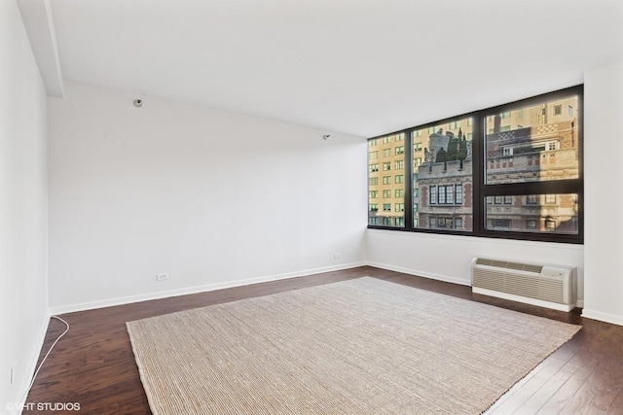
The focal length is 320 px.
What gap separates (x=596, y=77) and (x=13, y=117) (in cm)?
492

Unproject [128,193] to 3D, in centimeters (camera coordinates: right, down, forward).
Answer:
(-224, -17, 388)

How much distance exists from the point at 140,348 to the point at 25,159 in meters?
1.66

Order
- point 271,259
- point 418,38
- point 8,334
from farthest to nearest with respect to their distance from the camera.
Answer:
point 271,259, point 418,38, point 8,334

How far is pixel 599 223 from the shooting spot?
10.7 feet

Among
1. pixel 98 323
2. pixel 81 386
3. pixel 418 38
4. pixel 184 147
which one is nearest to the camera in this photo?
pixel 81 386

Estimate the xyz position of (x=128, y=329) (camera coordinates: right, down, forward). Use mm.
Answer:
(-1731, 1163, 3006)

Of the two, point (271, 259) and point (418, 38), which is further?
point (271, 259)

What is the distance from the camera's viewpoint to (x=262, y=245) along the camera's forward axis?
497cm

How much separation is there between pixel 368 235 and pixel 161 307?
3.90 m

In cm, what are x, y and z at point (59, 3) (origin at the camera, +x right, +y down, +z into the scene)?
(-173, -140, 217)

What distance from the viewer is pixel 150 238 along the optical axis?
4.02 meters

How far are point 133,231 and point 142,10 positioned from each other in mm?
2584

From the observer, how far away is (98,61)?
3061mm

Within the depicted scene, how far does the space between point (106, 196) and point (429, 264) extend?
4677mm

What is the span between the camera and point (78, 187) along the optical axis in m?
3.58

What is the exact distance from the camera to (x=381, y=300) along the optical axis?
3.88 metres

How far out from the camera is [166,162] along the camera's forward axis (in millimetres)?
4125

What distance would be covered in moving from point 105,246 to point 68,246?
0.35 meters

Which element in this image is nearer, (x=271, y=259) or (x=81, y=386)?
(x=81, y=386)

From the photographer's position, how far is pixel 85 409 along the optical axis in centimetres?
186

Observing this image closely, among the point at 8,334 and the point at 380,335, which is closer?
the point at 8,334

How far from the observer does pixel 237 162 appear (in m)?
4.71
